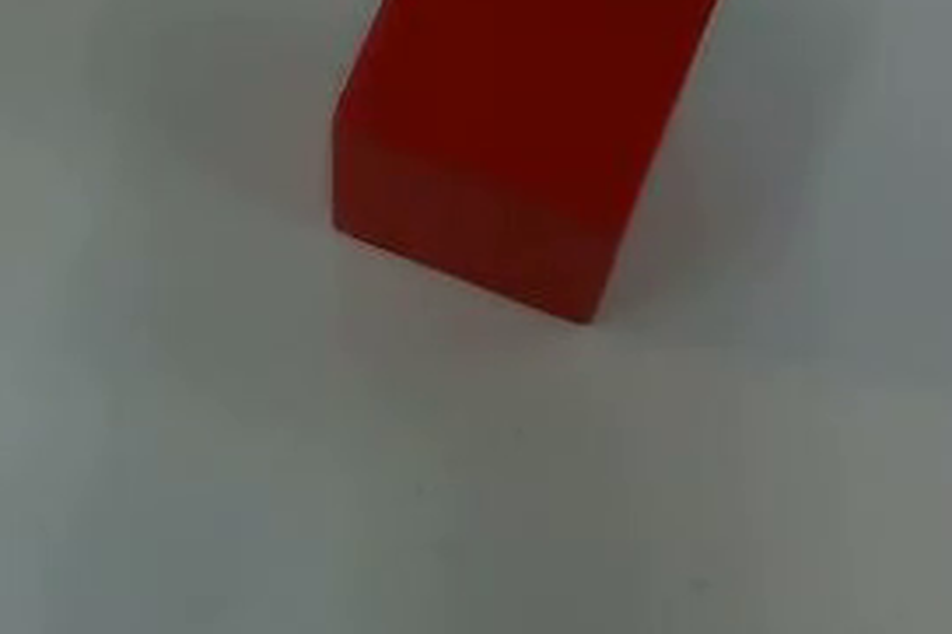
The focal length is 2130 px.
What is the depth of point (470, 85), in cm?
32.8
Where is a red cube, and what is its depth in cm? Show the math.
Position in the image: (526, 85)
Endpoints: (366, 33), (659, 148)
Size in the image = √((659 − 366)² + (148 − 33)²) = 315 px
Real size ≈ 4.9 cm
Depth = focal length × real size / size in the image = 2130 × 4.9 / 315 = 33.1 cm
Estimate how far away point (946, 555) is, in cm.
36.0
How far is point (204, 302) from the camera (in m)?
0.37
